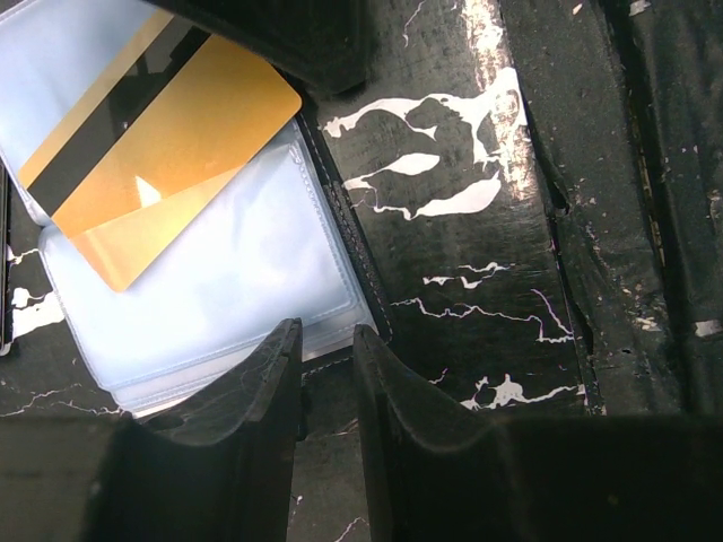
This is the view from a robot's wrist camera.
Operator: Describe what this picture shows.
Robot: A dark gripper is positioned over clear plastic sleeves with a gold card lying on them, on a worn black surface whose peeling covering shows white patches.
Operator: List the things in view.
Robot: A gold card with a black stripe, clear plastic sleeves, dark gripper fingers and a cracked black surface are in view.
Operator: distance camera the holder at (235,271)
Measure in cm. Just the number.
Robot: 14.9
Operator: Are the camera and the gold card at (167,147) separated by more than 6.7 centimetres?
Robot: yes
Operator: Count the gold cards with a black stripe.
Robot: One
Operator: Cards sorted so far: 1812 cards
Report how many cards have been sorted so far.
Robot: 1812 cards
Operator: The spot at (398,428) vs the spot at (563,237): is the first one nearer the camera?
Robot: yes
